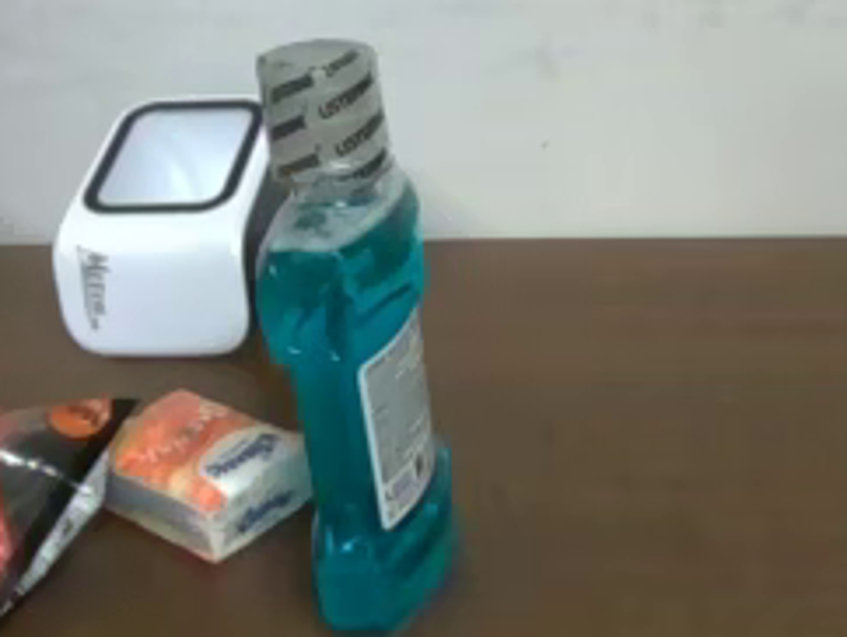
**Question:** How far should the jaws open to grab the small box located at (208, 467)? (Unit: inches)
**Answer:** I'd say 2.6 in.

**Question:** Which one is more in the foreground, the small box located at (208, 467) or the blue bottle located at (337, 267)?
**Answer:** The blue bottle is closest.

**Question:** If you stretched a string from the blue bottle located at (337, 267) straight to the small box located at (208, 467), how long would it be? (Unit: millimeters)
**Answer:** About 134 mm apart.

